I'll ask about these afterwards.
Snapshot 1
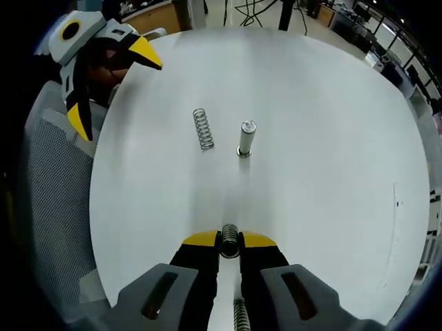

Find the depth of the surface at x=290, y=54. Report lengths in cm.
21.5
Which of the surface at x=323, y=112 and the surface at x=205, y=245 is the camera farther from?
surface at x=323, y=112
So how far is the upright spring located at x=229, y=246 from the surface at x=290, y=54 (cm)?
34.6
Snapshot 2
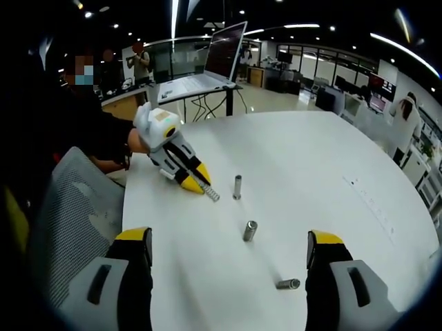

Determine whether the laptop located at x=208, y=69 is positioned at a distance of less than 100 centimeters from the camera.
yes
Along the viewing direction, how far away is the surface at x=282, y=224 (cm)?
24.3
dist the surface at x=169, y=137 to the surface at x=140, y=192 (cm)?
14.7
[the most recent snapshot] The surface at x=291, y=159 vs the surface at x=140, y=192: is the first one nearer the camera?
no
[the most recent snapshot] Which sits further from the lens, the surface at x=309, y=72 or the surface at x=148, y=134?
surface at x=309, y=72
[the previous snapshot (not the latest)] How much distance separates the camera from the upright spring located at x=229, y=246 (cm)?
10.0
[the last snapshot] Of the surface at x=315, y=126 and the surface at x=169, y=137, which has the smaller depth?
surface at x=169, y=137
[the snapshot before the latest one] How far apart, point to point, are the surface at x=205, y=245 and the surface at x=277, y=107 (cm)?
18.2
